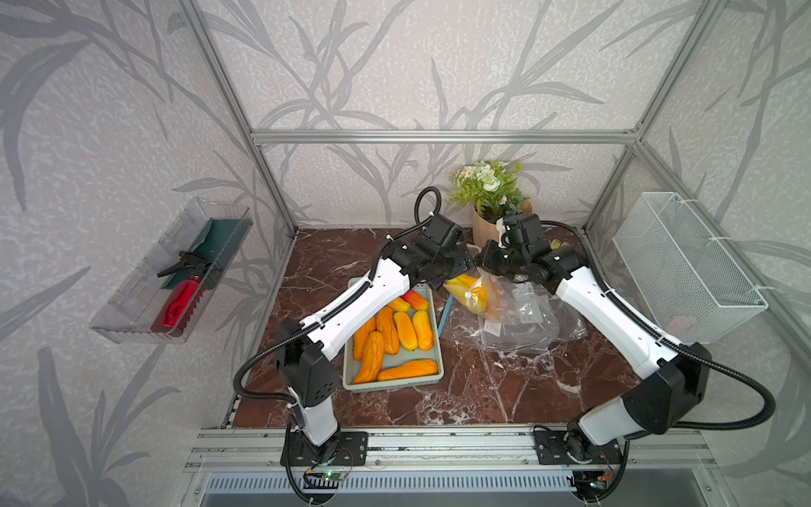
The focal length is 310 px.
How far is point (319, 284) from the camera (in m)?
1.059
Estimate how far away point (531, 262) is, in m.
0.590
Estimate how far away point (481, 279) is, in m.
0.746
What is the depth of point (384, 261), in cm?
53.4
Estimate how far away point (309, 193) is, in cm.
114.5
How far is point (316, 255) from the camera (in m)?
1.147
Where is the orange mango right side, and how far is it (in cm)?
(420, 320), 91.9 cm
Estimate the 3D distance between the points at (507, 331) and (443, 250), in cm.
47.2
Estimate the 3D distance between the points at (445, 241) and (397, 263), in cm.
11.9
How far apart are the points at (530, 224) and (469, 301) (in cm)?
24.0
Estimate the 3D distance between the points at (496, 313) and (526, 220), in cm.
40.0
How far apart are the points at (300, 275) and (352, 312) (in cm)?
69.2
